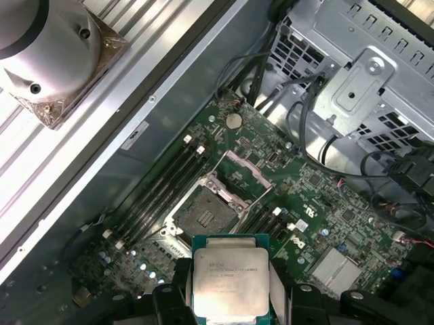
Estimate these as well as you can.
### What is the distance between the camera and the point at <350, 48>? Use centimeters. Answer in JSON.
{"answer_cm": 25.8}

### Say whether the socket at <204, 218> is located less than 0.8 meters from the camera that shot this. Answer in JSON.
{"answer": true}

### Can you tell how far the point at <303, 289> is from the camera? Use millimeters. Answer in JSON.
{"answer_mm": 111}

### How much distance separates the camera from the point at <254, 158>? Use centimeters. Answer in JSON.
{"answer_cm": 33.3}

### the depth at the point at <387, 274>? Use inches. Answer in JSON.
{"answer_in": 12.6}

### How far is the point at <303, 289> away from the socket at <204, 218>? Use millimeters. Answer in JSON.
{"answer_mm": 221}

